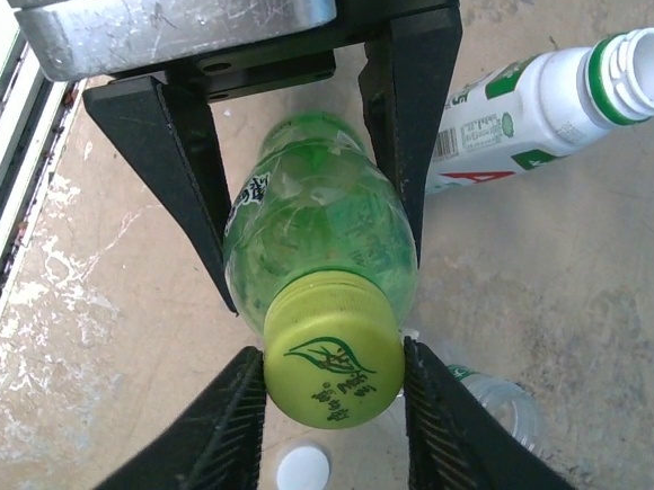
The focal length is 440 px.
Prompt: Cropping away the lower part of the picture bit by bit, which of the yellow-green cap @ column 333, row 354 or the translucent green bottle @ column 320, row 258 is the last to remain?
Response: the translucent green bottle

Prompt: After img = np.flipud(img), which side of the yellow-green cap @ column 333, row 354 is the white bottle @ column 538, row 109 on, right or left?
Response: right

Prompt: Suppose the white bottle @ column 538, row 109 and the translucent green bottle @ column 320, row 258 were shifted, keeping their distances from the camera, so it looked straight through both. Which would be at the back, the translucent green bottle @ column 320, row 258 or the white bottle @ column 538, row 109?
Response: the white bottle

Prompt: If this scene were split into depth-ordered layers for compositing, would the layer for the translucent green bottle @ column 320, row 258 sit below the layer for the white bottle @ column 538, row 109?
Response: no

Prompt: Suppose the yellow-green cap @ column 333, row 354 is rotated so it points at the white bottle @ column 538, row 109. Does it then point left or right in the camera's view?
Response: right

